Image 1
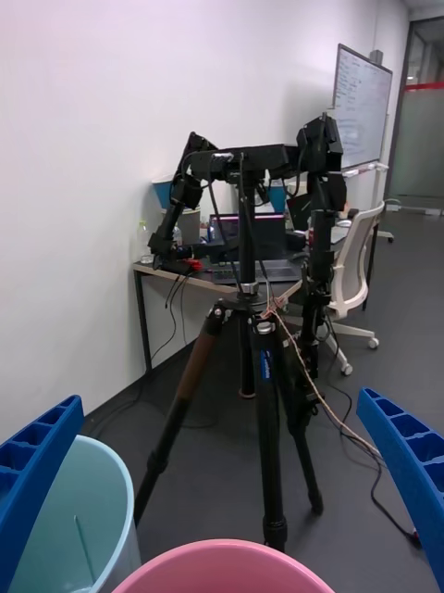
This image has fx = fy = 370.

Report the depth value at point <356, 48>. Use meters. 3.65 m
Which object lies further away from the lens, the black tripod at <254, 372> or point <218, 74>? point <218, 74>
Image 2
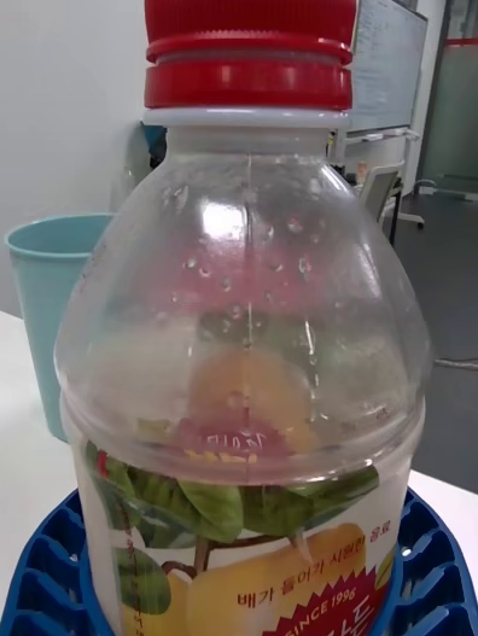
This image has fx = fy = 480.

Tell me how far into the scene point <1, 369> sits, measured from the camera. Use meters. 0.65 m
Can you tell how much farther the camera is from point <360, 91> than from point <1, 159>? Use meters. 1.73 m
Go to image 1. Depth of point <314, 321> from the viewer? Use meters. 0.67 m
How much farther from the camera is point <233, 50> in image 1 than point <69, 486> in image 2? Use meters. 1.62 m
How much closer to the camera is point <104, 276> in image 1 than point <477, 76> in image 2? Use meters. 4.07 m
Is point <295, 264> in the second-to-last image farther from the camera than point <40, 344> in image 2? yes
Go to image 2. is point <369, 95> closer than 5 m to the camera yes
